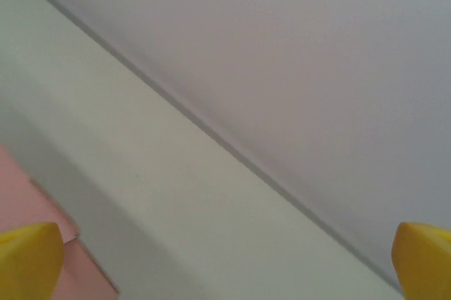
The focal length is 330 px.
### In this image, is the paper box seen at (6, 187) less than 330 mm from the tips of the fingers? True or false?
True.

